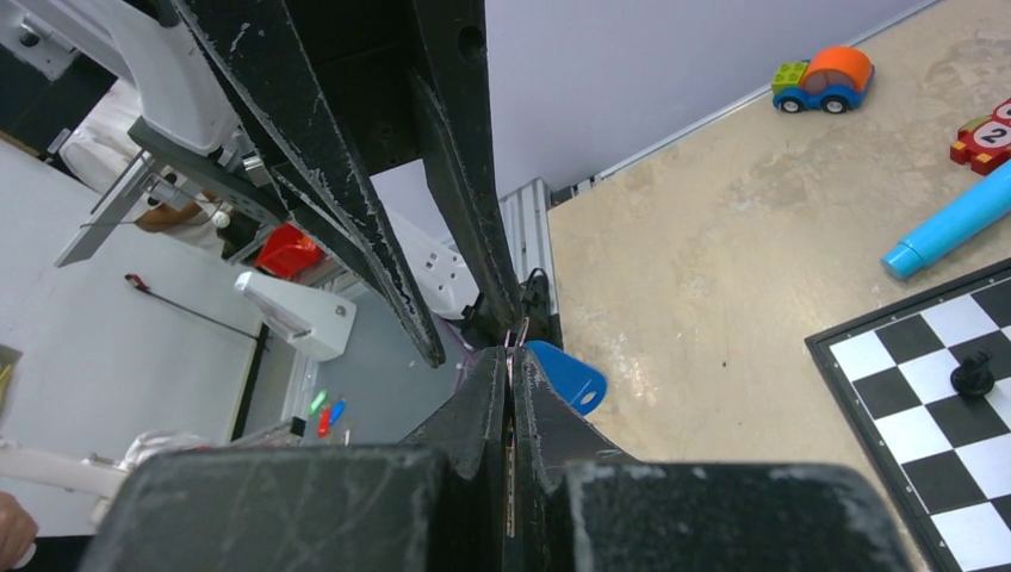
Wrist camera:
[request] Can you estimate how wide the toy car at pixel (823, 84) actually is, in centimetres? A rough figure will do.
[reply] 6 cm
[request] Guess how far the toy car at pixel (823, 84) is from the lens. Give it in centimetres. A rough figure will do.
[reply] 57 cm
